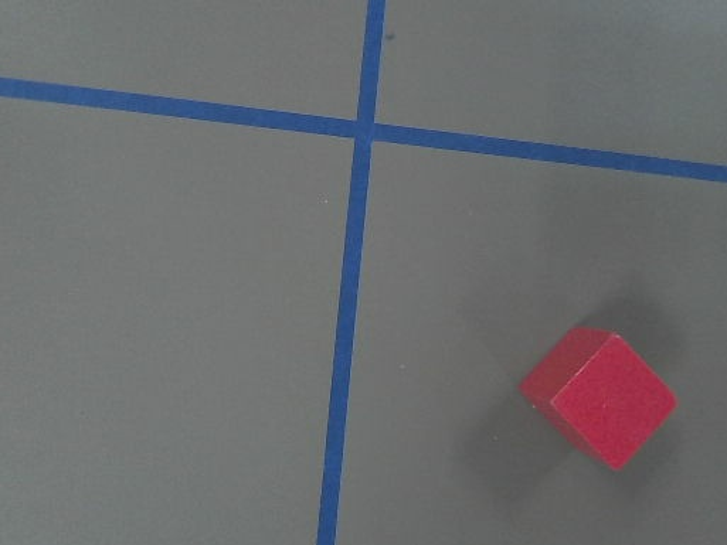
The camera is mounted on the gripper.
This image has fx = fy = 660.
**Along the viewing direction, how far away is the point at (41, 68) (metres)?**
The camera is 0.354 metres from the point at (41, 68).

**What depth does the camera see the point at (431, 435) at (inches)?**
14.7 inches or so.

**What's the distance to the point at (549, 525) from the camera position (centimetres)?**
I'd say 38.0 centimetres.

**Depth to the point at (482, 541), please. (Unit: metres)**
It's roughly 0.376 metres from the lens.

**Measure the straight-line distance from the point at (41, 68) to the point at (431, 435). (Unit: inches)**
Just about 11.5 inches.

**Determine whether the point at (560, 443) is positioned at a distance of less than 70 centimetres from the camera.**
yes

